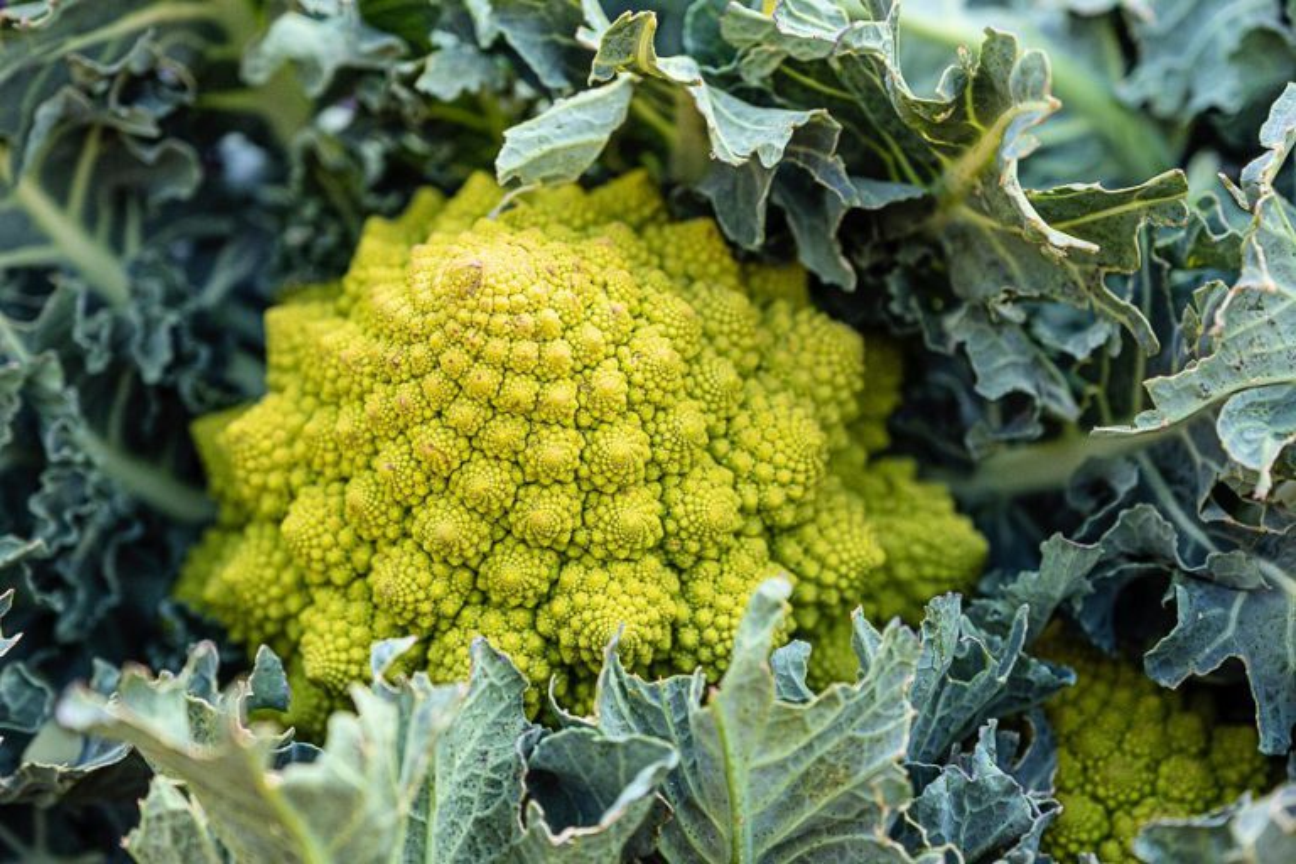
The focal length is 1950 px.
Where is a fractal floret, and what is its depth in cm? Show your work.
Location: (557, 451)
Edge pixels: (206, 458), (942, 491)
Apparent size = √((942 − 206)² + (491 − 458)²) = 737 px
Real size ≈ 15.0 cm
Distance = focal length × real size / apparent size = 1950 × 15.0 / 737 = 39.7 cm
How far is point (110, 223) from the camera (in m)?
0.48
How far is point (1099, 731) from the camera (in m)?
0.40
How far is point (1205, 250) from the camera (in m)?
0.40
